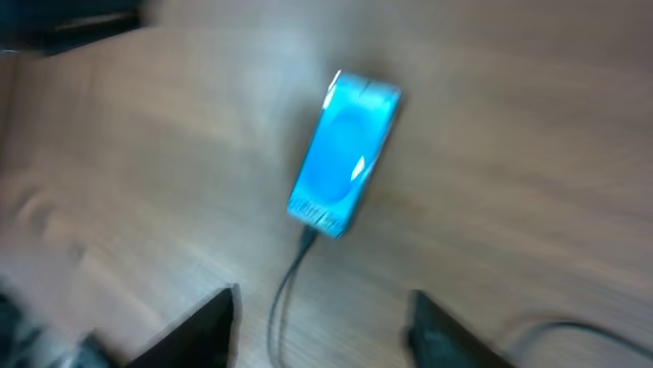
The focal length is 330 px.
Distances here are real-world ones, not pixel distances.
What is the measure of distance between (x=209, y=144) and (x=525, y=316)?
363mm

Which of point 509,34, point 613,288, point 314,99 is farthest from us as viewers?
point 314,99

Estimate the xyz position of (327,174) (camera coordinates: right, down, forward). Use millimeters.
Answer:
(4, -9, 323)

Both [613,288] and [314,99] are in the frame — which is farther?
[314,99]

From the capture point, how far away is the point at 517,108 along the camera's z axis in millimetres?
261

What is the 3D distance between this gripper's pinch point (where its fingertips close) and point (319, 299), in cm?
25.1

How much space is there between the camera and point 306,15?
34.9 centimetres

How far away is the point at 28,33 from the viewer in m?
0.197

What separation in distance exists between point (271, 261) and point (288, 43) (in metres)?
0.236

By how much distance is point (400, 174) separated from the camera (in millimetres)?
300

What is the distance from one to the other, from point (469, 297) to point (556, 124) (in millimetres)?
152

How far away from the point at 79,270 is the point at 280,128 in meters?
0.428

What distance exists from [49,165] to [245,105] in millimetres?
431

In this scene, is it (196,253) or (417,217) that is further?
(196,253)

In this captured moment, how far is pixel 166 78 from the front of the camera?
1.448 feet

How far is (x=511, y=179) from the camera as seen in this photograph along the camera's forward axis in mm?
261

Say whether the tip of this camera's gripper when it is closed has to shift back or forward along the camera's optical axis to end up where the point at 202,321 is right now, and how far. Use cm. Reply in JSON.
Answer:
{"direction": "back", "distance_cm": 2.4}

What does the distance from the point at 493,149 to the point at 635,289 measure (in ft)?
0.437

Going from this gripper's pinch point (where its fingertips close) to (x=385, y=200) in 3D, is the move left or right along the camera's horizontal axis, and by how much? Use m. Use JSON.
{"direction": "right", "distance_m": 0.057}

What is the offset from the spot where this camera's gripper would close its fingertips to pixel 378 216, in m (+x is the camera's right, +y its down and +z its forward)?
(0.051, -0.004, 0.213)

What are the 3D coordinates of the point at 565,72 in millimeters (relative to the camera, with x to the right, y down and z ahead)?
(183, -84, 247)

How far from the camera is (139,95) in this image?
46.5 cm

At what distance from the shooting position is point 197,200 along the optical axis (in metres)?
0.410

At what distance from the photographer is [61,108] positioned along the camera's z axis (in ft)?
1.820

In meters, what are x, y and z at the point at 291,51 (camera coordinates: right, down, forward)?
(-0.034, -0.141, 0.355)

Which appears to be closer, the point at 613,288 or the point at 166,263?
the point at 613,288

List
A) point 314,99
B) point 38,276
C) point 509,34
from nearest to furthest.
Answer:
point 509,34 → point 314,99 → point 38,276
